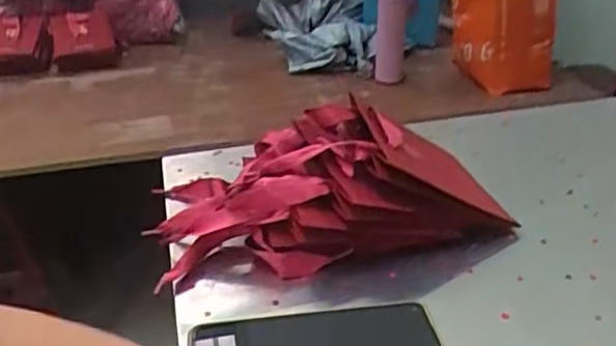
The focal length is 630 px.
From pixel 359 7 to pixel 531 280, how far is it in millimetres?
1534

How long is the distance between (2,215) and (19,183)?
0.329 ft

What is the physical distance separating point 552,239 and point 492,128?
21.5 cm

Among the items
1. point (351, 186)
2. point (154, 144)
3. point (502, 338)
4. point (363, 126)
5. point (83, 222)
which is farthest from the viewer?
point (83, 222)

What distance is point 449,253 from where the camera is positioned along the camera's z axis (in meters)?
0.520

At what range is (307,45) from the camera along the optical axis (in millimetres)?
1611

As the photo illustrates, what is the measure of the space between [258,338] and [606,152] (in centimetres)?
42.1

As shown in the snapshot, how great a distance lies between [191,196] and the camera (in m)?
0.590

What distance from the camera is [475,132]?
0.709 meters

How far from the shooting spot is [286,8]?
7.230 ft

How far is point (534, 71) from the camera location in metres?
1.462

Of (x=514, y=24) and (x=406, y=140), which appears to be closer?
(x=406, y=140)

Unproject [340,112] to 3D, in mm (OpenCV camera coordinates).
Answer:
(30, -56, 586)

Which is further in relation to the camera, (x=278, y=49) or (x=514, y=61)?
(x=278, y=49)

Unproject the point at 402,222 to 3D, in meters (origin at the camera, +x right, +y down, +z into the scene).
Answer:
(0.076, 0.039, 0.505)

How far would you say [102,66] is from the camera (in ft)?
5.592

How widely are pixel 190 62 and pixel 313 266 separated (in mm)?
1322

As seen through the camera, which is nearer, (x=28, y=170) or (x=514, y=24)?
(x=28, y=170)

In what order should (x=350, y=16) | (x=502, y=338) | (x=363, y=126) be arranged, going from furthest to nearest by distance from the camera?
(x=350, y=16) > (x=363, y=126) > (x=502, y=338)

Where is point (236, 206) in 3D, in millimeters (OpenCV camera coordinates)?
(-57, 27, 502)

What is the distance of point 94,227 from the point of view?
52.41 inches

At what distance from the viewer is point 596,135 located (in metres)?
0.662
